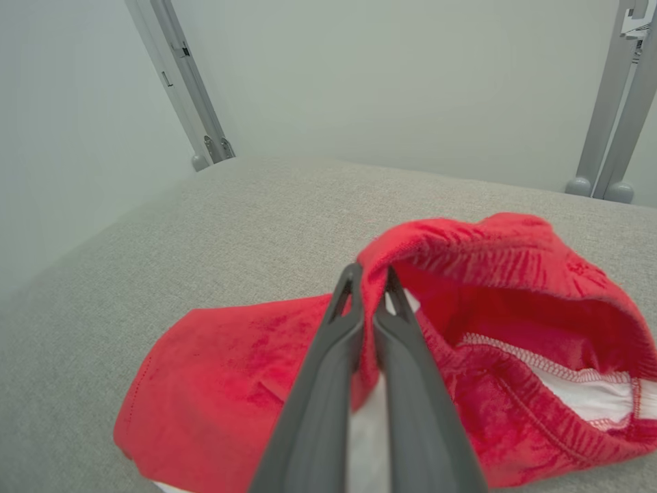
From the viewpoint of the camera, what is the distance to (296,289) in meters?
0.304

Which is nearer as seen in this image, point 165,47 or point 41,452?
point 41,452

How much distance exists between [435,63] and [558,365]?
584 mm

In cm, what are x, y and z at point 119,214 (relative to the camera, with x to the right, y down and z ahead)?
(-49.5, -7.6, 83.7)

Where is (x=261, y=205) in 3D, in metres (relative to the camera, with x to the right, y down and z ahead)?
(-0.083, -0.052, 0.435)

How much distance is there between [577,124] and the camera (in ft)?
1.714

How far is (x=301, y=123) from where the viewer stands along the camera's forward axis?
86.4 centimetres

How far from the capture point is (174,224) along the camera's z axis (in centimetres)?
45.0

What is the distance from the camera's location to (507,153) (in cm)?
61.6

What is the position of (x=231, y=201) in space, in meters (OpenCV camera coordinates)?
(-0.128, -0.060, 0.464)

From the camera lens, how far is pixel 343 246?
334mm

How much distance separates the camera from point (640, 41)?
1.372 ft

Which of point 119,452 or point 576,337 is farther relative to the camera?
point 119,452

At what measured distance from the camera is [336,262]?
12.59 inches

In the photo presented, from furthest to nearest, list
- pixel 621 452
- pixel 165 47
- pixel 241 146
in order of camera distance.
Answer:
1. pixel 241 146
2. pixel 165 47
3. pixel 621 452

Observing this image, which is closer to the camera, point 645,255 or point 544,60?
point 645,255

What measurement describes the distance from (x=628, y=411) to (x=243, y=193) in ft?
1.462

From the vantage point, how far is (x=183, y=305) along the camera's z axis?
1.063 ft

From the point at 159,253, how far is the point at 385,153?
0.542 metres

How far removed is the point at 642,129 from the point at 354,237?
508 millimetres

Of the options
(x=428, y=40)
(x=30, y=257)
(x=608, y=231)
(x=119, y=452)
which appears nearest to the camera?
(x=119, y=452)

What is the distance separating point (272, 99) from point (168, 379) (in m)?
0.787

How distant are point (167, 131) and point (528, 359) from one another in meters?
0.957
